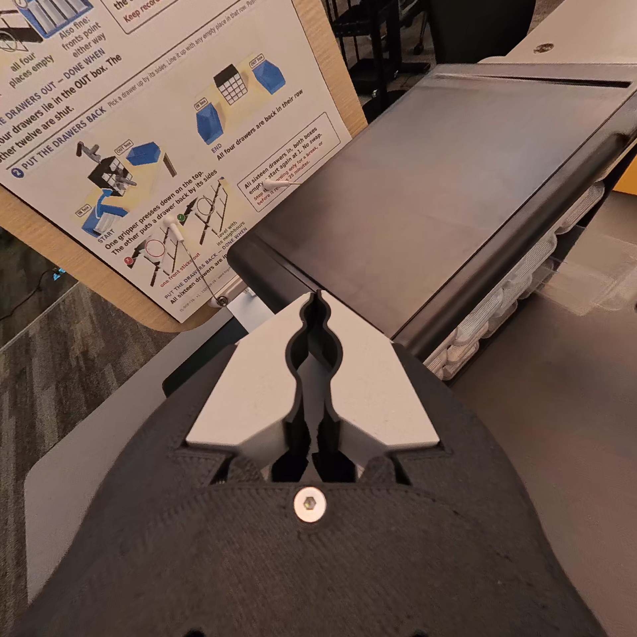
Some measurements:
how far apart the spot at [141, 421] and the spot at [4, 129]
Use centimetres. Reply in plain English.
It comes to 38.4 cm.
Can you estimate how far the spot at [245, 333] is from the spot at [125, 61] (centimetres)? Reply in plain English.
~32.6 cm
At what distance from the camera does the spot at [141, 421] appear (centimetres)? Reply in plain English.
42.4 cm or so.
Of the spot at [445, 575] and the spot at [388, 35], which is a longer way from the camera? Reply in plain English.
It would be the spot at [388, 35].
